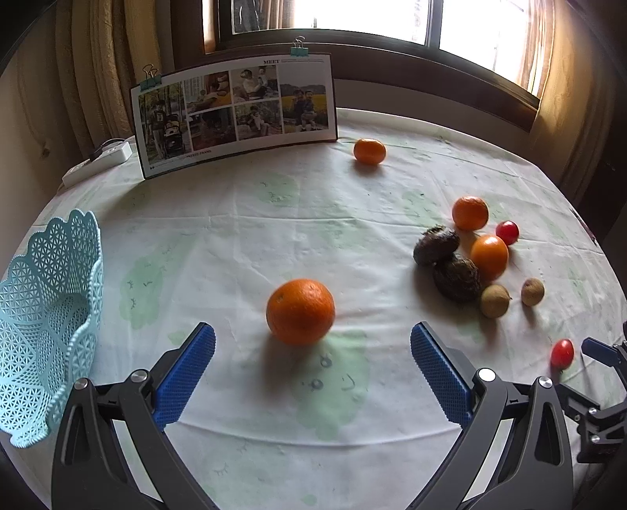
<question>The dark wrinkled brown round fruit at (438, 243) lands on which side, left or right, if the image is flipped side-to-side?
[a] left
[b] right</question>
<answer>a</answer>
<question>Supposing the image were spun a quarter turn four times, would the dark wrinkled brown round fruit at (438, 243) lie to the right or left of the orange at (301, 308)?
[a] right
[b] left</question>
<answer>a</answer>
